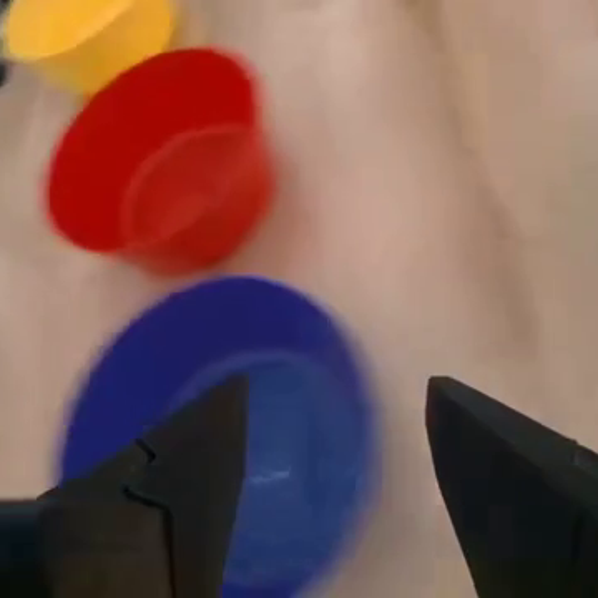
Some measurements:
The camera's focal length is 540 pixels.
How much must you move, and which ways, to put your fingers on the dark blue bowl at x=306, y=416 in mm?
Answer: Left 8 millimeters; down 61 millimeters; forward 88 millimeters
